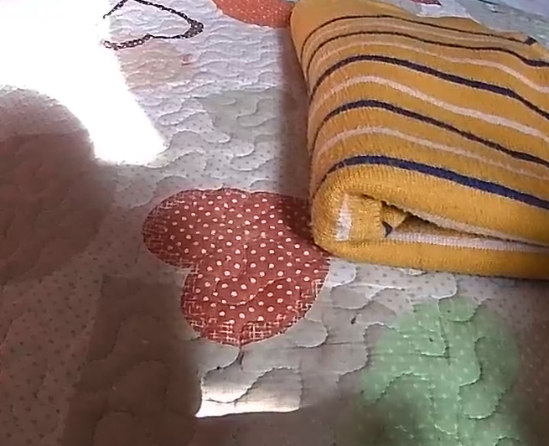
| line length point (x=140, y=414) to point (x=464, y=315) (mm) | 136 |
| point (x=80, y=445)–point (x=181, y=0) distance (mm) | 463 |
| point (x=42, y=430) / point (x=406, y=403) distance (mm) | 126 |
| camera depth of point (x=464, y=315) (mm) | 205 |
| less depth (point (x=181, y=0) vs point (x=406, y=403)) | point (x=406, y=403) |
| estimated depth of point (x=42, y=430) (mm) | 148 |
